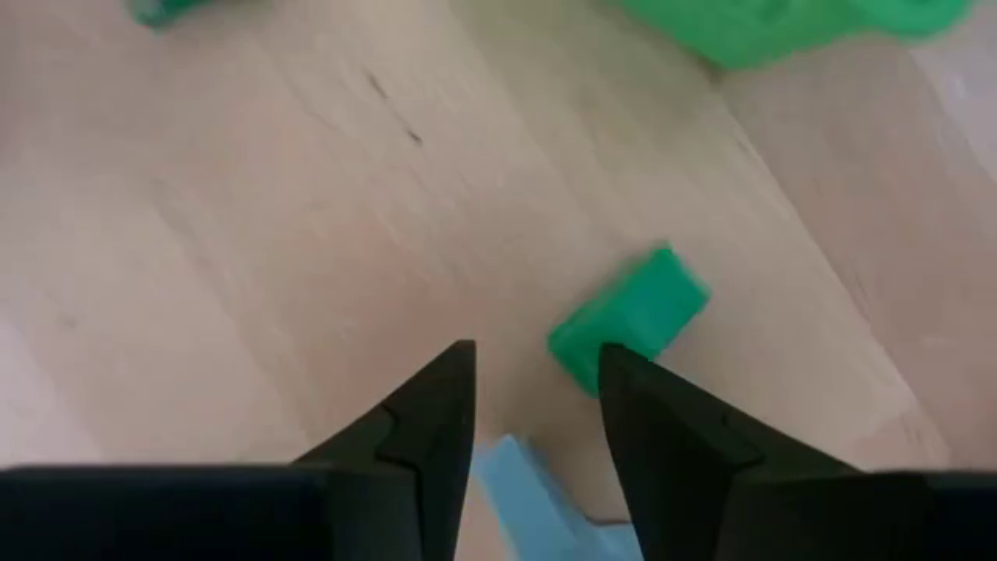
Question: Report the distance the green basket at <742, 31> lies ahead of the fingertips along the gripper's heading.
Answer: about 0.9 in

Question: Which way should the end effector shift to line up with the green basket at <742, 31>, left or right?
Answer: right

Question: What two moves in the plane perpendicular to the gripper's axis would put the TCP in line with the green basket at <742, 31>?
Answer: right: 1.7 in / up: 2.7 in

